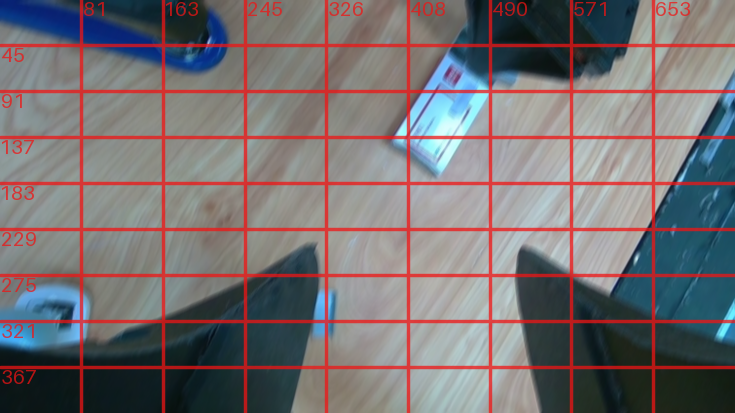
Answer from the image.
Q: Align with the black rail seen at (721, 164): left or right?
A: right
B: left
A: A
